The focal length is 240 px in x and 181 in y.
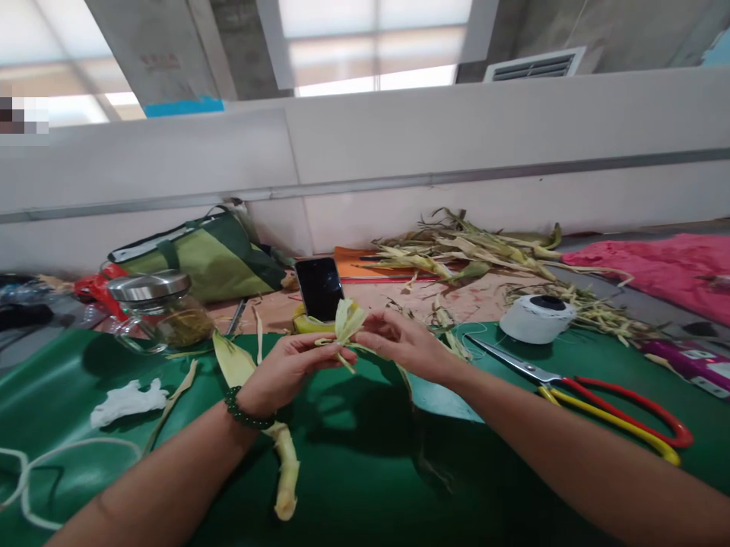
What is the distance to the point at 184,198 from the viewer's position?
0.53 m

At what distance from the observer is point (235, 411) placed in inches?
7.86

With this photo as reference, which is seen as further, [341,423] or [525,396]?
[341,423]

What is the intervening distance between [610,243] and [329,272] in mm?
677

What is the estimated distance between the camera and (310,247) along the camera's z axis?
729 mm

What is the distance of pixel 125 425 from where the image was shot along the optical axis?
26.4 cm

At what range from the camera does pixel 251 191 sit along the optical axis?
546 mm

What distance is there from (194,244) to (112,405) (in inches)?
13.55

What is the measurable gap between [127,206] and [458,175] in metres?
0.85

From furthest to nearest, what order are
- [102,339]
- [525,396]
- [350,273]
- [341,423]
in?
[350,273] > [102,339] > [341,423] > [525,396]

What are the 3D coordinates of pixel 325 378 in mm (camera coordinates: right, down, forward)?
(-60, 209, 343)

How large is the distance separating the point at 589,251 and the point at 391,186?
52.8 centimetres

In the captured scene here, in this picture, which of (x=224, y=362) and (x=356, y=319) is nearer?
(x=356, y=319)

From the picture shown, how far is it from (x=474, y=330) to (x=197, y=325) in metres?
0.50

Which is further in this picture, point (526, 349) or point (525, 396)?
point (526, 349)

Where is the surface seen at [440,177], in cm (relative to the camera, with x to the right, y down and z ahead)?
(18.1, -31.5, 62.9)

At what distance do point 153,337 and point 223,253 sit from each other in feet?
0.76

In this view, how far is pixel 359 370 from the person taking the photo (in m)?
0.36

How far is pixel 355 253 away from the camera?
73.5cm

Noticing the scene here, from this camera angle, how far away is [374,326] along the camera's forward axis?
303mm

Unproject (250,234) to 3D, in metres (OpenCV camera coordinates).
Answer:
(-0.328, -0.146, 0.633)

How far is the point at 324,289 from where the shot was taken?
0.42m

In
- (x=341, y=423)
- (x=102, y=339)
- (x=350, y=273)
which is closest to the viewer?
(x=341, y=423)
